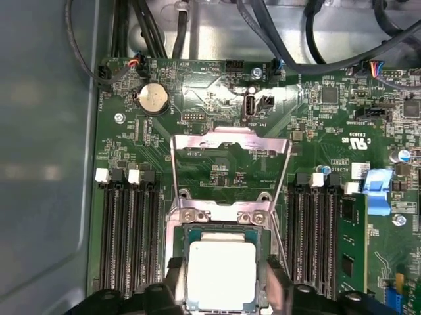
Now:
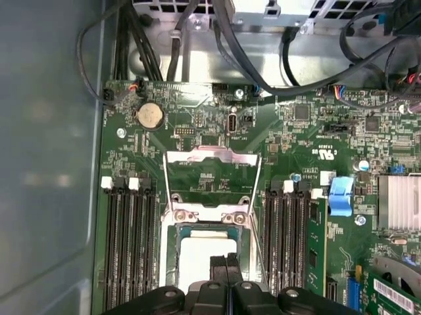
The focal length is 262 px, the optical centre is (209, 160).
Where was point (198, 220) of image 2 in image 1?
[210, 220]
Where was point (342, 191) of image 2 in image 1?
[378, 186]
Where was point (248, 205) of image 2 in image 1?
[269, 201]
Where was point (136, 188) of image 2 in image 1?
[137, 182]
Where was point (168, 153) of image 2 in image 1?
[177, 137]
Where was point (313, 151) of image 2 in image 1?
[343, 139]
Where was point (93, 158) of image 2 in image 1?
[87, 148]
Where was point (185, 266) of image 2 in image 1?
[195, 274]
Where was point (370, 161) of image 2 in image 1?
[409, 151]
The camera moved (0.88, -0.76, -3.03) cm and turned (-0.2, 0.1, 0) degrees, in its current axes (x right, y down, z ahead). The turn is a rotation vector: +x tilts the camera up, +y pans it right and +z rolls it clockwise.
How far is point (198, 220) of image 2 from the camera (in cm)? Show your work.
Match in image 1: (210, 220)
Lens distortion: small
With the camera's turn undone = (210, 220) rotated by (0.2, -0.1, 0) degrees = (210, 219)
Shift in x = 210 - 198 = 12 px
Pixels from centre = 210 - 209 = 1 px
Depth = (focal length * move right - pixels from centre * move ahead) / shift = (262 * 0.88 - 1 * (-3.03)) / 12 = (230.56 - (-3.03)) / 12 = 233.59 / 12 = 19.5 cm
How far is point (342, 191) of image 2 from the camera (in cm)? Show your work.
Match in image 1: (378, 186)
Lens distortion: small
With the camera's turn undone = (378, 186) rotated by (0.2, -0.1, 0) degrees = (377, 185)
Shift in x = 377 - 342 = 35 px
Pixels from centre = 377 - 209 = 168 px
Depth = (focal length * move right - pixels from centre * move ahead) / shift = (262 * 0.88 - 168 * (-3.03)) / 35 = (230.56 - (-509.04)) / 35 = 739.6 / 35 = 21.1 cm
